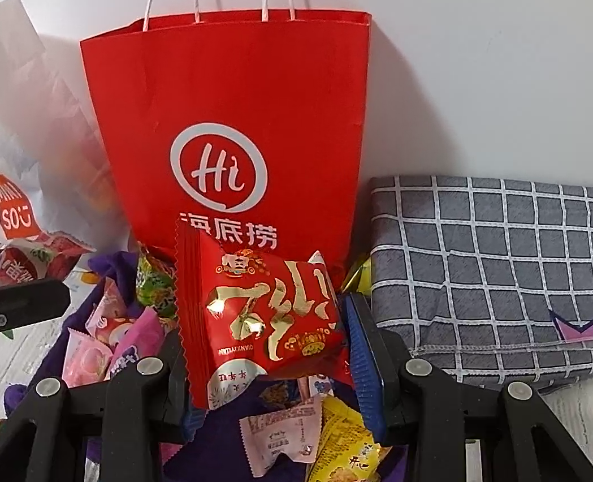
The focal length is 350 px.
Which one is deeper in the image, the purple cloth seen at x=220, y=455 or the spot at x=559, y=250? The spot at x=559, y=250 is the more distant one.
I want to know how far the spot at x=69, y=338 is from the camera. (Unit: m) 0.263 meters, roughly.
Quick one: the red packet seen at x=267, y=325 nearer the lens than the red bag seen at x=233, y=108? yes
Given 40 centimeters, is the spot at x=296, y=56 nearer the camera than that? yes
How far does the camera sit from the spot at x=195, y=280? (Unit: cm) Estimated at 9.5 centimeters.
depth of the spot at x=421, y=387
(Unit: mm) Close to 73 millimeters.
